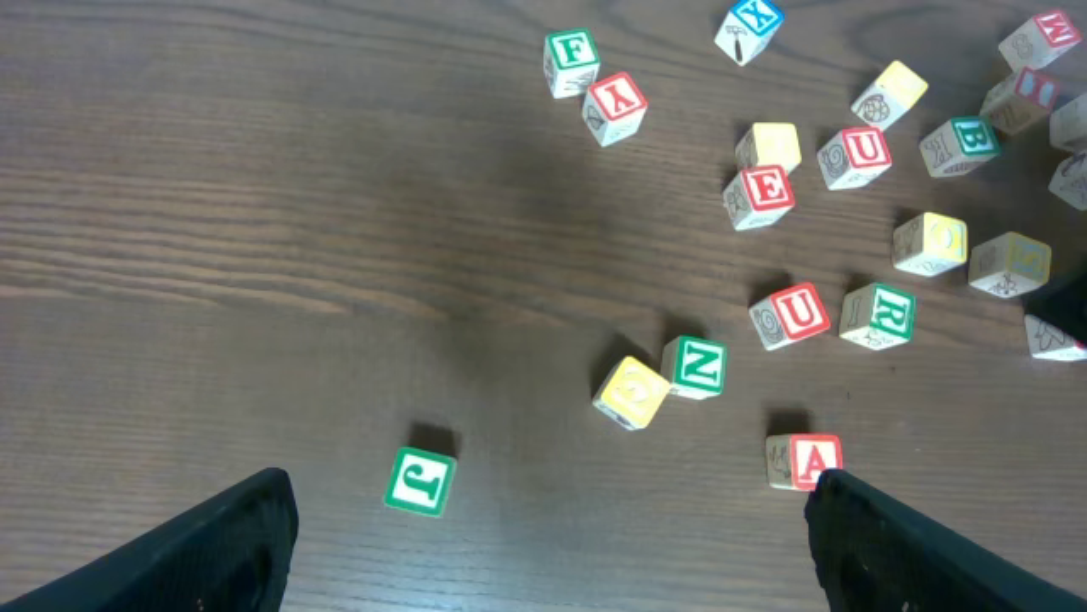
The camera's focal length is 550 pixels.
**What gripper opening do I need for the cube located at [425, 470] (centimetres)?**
3.1 cm.

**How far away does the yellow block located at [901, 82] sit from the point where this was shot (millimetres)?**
384 mm.

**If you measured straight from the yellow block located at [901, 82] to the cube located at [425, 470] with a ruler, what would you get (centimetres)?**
40.7 cm.

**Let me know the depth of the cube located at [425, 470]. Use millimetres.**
287 mm.

